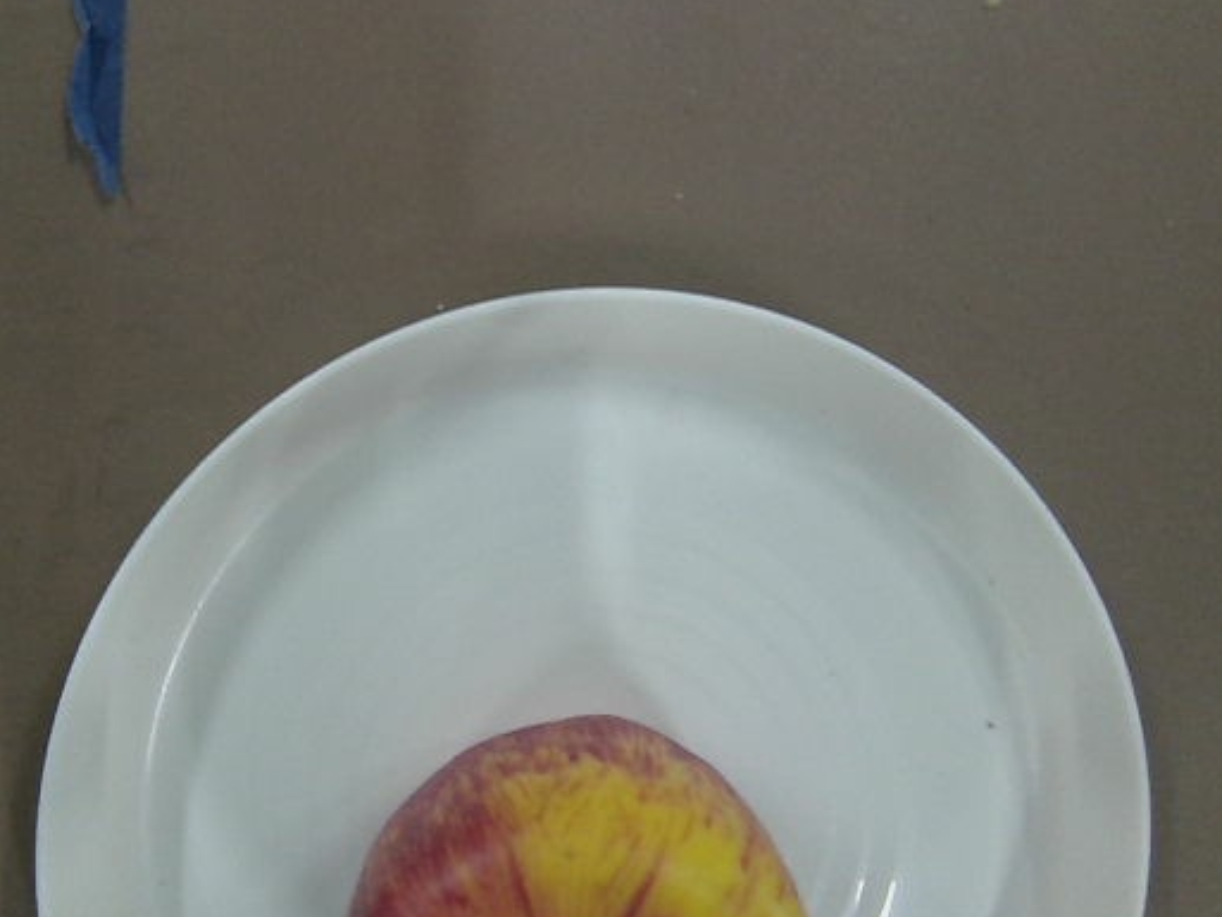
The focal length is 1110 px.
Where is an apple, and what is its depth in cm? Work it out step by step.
Pixel: (575, 875)
Edges: (365, 866), (784, 866)
Span in the image = 784 − 365 = 419 px
Real span ≈ 5.7 cm
Depth = focal length × real span / span in the image = 1110 × 5.7 / 419 = 15.1 cm
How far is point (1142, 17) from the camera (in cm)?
20.3
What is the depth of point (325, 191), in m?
0.194
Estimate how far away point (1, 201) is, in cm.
19.0
